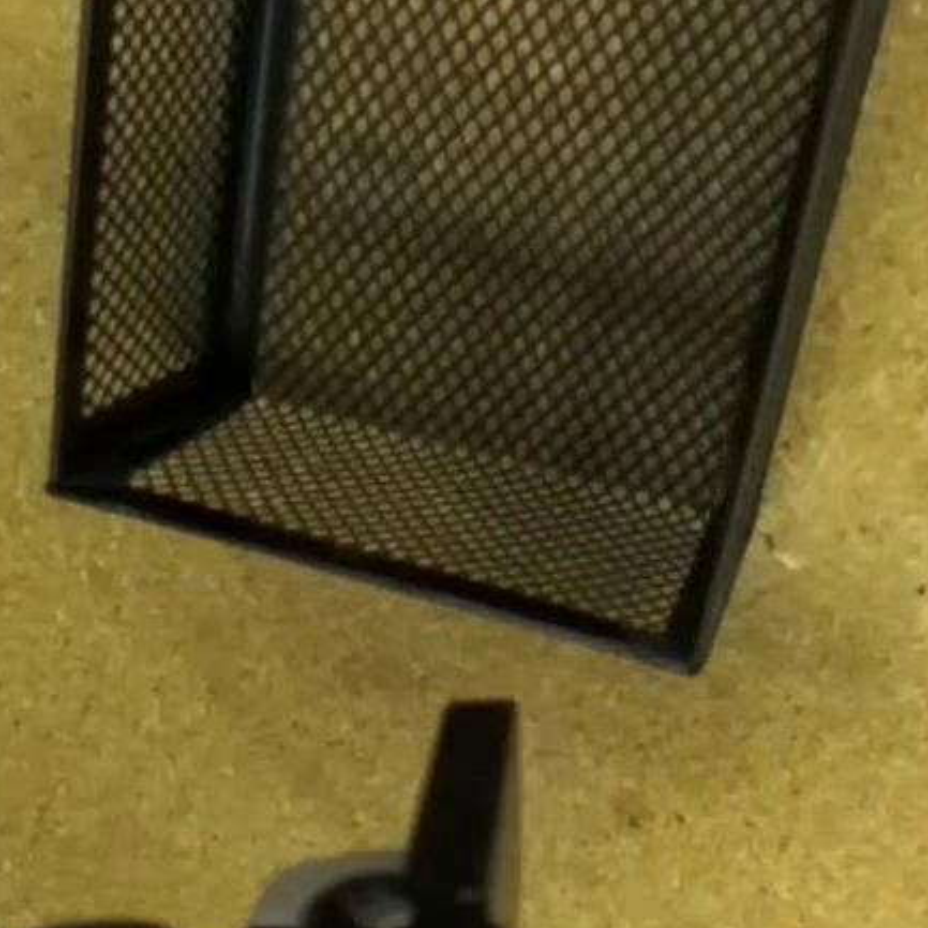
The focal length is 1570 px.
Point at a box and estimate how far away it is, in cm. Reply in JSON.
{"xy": [530, 129], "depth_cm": 25.4}
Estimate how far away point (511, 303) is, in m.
0.264
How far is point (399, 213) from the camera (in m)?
0.263
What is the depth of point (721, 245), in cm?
25.5
